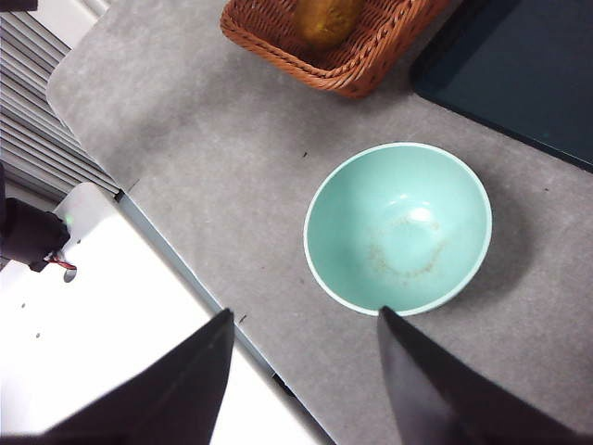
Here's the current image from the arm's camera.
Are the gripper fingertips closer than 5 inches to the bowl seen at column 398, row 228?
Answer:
No
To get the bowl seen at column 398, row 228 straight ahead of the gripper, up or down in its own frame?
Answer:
Down
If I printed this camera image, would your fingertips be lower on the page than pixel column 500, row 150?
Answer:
Yes
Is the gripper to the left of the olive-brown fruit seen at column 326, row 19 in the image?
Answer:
Yes
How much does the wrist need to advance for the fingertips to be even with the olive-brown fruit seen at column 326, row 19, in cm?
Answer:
~31.6 centimetres
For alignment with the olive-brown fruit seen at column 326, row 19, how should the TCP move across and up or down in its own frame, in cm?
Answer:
2.0 centimetres to the right, 10.5 centimetres up
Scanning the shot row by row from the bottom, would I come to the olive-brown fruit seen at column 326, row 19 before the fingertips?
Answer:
No
